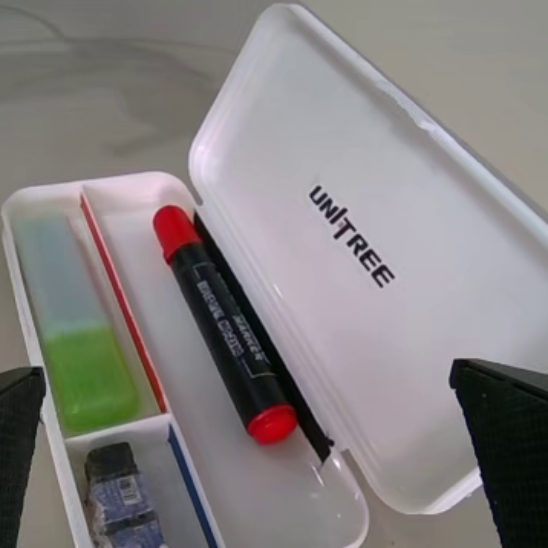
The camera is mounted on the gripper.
In the real scene, the green marker located at (94, 388) and the red marker located at (267, 414) are separated by 60 mm, point to point.
Measured across, the green marker located at (94, 388) comes to 26 mm.
A grasp on the red marker located at (267, 414) requires a jaw opening of about 17 mm.
The distance between the lens and the green marker located at (94, 388) is 209 mm.
